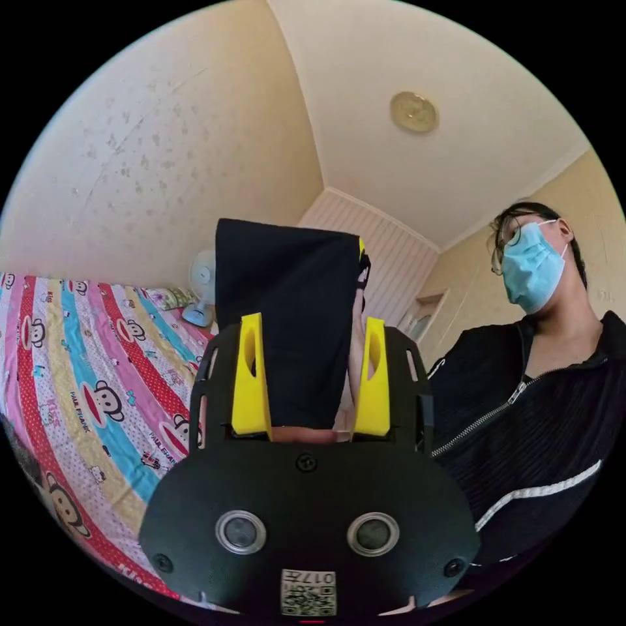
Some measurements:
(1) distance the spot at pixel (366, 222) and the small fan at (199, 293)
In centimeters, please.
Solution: roughly 267.4 centimeters
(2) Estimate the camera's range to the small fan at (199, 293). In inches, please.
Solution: Its depth is about 53.8 inches.
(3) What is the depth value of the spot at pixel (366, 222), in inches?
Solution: About 107.6 inches.
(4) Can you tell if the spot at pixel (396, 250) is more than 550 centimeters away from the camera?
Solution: No
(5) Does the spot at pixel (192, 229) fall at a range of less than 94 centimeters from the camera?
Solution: No
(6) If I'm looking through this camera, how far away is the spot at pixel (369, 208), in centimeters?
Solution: I'd estimate 274.1 centimeters.
